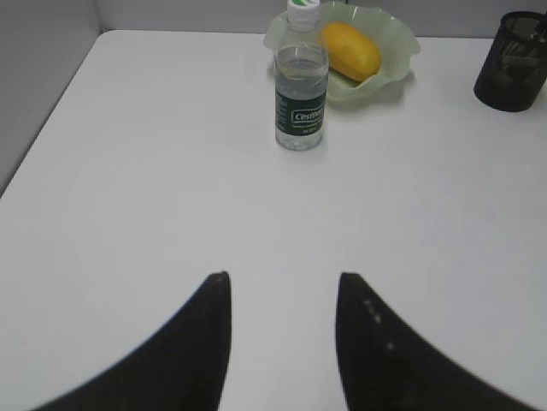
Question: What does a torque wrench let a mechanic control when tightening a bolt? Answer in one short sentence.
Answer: It lets the mechanic control how much twisting force is applied to the bolt.

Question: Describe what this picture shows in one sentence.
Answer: Two dark gripper fingers point over a white table that holds a clear bottle with a green label, a pale bowl with a yellow fruit in it, and a black mesh cup.

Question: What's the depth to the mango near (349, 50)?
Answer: approx. 57.9 cm

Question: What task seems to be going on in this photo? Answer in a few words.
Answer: Reaching toward tabletop items

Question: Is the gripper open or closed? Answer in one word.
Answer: Open

